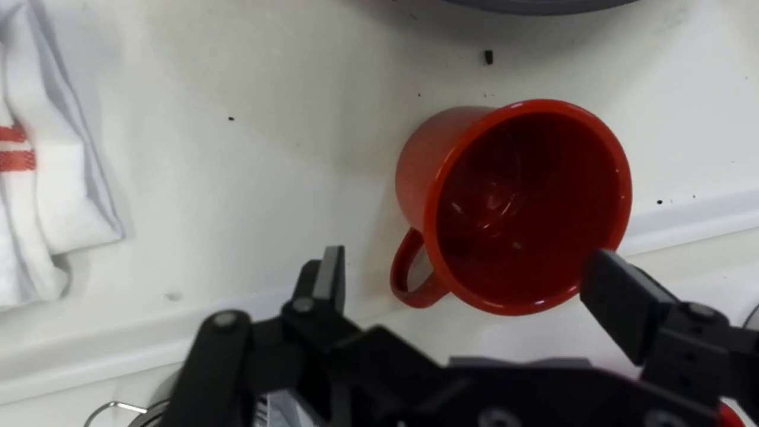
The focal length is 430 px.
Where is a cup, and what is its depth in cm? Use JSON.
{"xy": [514, 185], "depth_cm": 25.0}
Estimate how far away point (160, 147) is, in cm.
22.2
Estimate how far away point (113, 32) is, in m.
0.205
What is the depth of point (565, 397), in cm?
8.8
